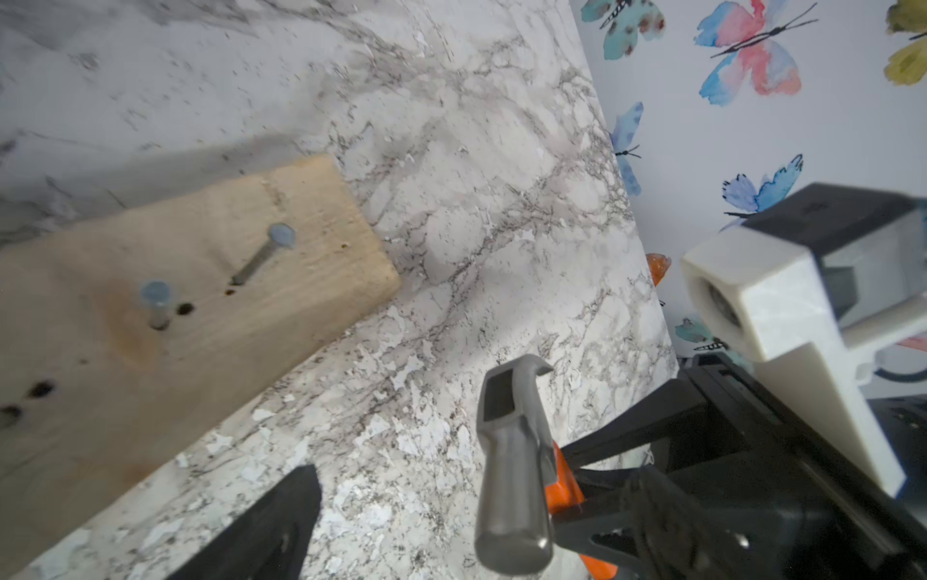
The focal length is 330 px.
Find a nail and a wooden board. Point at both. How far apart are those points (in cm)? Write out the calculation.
Nail: at (156, 291), depth ≈ 12.1 cm
Wooden board: at (146, 387), depth ≈ 11.6 cm
Difference in the image plane ≈ 3.2 cm
Depth difference = 12.1 - 11.6 = 0.5 cm
Distance = √(difference in the image plane² + depth difference²) = √(3.2² + 0.5²) = 3.2 cm
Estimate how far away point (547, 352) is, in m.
0.334
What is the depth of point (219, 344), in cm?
13.1
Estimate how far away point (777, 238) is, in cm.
8.7
